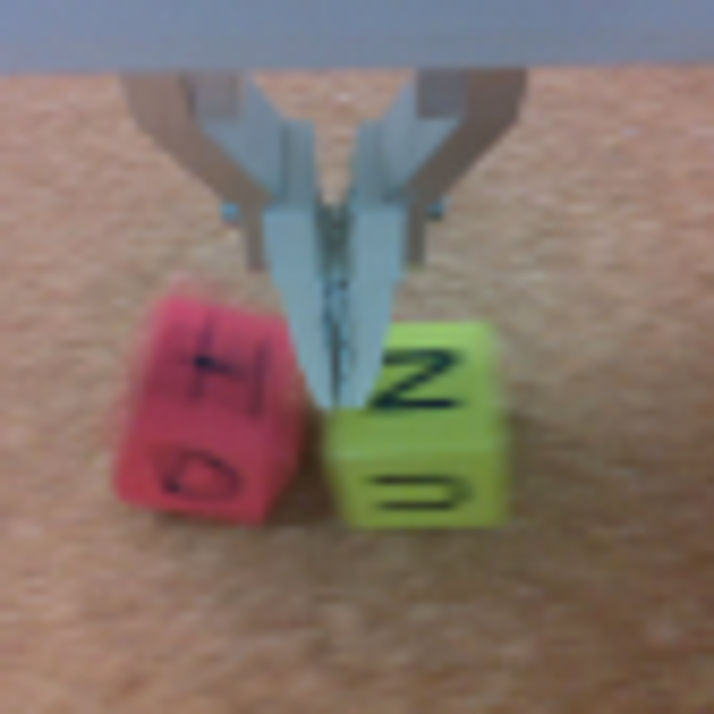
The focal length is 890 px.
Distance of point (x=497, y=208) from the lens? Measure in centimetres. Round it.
In camera coordinates, point (x=497, y=208) has a depth of 27 cm.
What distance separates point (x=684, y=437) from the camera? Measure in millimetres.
Point (x=684, y=437) sits 215 mm from the camera.
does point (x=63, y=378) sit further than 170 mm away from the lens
Yes
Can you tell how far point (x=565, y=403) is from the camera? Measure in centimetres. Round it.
Measured from the camera, point (x=565, y=403) is 22 cm away.
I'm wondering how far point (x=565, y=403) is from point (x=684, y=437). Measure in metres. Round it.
Point (x=684, y=437) and point (x=565, y=403) sit about 0.03 m from each other.
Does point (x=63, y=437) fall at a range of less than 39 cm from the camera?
Yes
